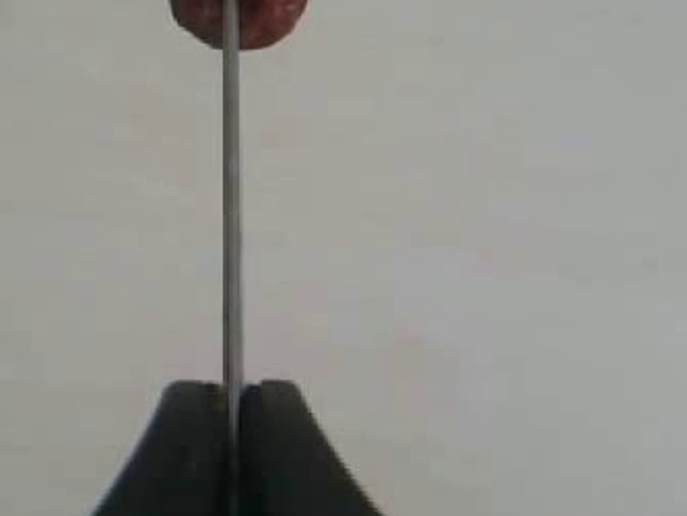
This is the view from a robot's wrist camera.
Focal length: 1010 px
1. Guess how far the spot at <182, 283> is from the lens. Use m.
about 0.247 m
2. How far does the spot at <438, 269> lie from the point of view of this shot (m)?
about 0.257 m
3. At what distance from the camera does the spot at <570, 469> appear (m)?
about 0.261 m
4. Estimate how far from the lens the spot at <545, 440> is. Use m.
about 0.260 m
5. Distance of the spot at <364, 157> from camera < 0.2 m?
no
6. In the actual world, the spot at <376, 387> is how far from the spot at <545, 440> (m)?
about 0.043 m
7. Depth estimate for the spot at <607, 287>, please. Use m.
about 0.264 m
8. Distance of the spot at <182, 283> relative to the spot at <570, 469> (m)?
about 0.104 m
